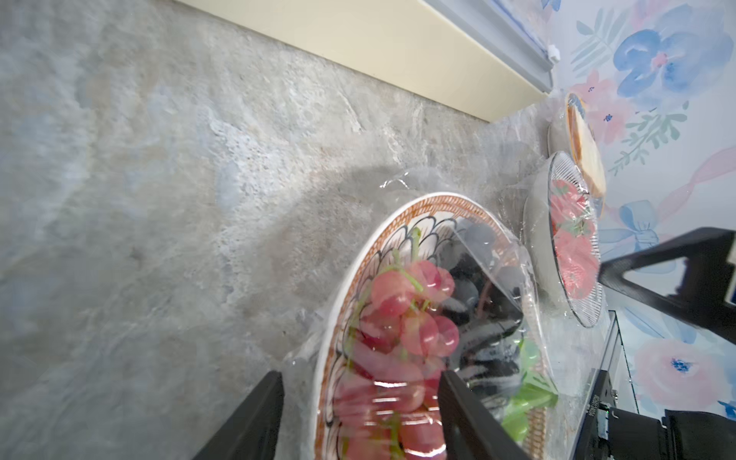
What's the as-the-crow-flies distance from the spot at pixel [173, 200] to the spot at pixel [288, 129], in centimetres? Estimated: 6.2 cm.
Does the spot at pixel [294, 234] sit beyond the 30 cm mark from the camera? nope
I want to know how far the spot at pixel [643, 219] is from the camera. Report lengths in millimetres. 515 mm, roughly.
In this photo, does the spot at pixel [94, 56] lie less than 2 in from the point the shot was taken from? nope
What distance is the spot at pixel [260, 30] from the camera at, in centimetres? I'd estimate 12.5 cm.
